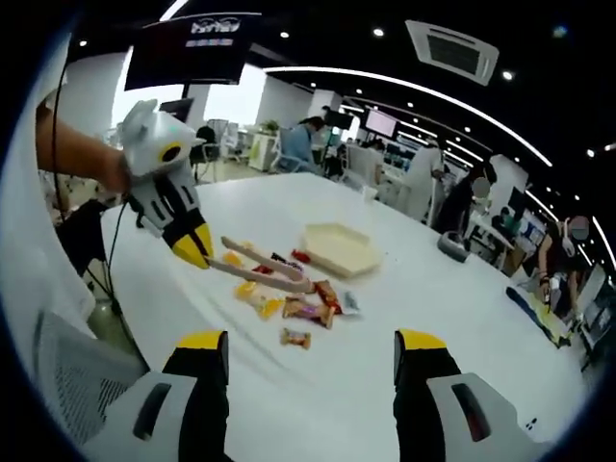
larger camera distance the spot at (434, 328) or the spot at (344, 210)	spot at (344, 210)
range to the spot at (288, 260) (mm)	450
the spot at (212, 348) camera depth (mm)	74
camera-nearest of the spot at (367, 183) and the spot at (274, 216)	spot at (274, 216)
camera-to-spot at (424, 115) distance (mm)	4134
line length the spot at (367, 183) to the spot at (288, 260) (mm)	1976
